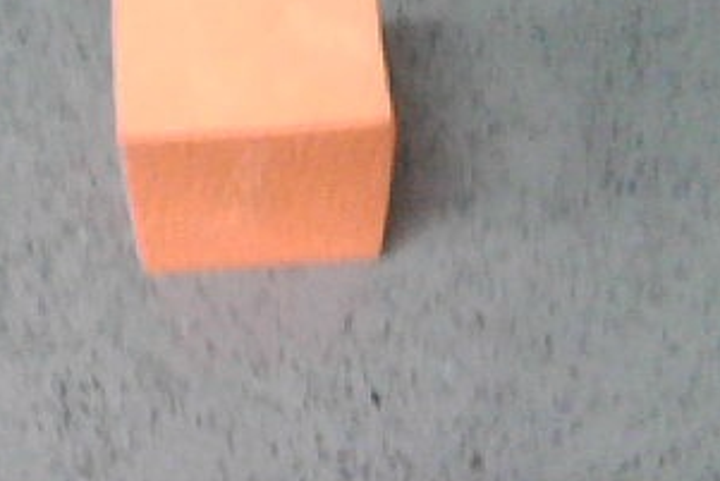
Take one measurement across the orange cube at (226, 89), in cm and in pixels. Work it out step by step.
Physical size ~ 5.7 cm
Edges: (115, 97), (387, 78)
Size in the image = sqrt((387 - 115)**2 + (97 - 78)**2) = 273 px
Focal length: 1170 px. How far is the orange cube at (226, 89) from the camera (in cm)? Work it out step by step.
Depth = focal length * physical size / size in the image = 1170 * 5.7 / 273 = 24.4 cm
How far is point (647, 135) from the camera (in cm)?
30.9
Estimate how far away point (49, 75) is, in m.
0.324
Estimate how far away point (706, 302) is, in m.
0.285
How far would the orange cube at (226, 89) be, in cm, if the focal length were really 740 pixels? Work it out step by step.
Depth = focal length * physical size / size in the image = 740 * 5.7 / 273 = 15.5 cm
